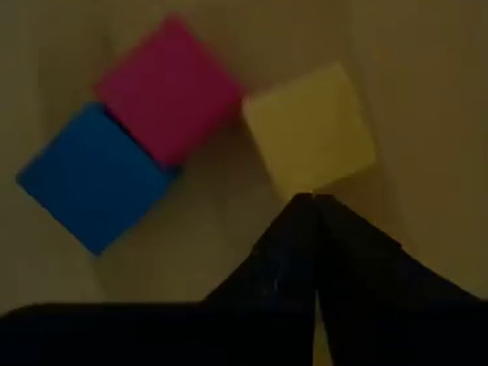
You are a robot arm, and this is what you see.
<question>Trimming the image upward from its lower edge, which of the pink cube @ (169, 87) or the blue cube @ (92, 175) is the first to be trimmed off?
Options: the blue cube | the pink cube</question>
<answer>the blue cube</answer>
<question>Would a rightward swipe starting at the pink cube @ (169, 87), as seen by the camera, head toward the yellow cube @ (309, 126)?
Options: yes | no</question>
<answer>yes</answer>
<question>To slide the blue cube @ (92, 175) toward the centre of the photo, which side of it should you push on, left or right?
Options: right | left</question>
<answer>left</answer>
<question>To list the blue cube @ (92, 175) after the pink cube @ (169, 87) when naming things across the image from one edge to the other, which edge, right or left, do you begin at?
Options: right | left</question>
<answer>right</answer>
